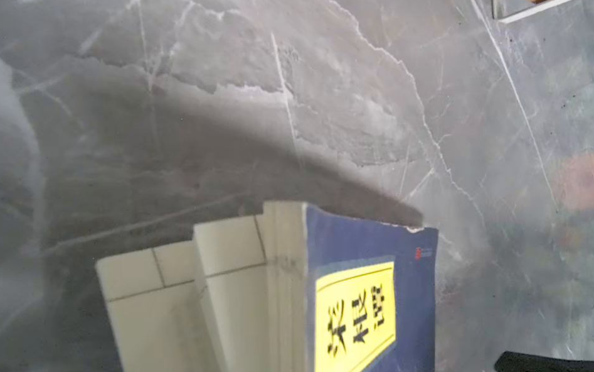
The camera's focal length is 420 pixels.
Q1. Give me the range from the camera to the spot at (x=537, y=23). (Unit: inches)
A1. 15.0 inches

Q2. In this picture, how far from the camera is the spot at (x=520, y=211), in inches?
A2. 13.7 inches

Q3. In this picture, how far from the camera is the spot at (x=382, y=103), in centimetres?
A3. 22.6 centimetres

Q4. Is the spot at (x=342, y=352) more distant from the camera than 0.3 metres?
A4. No

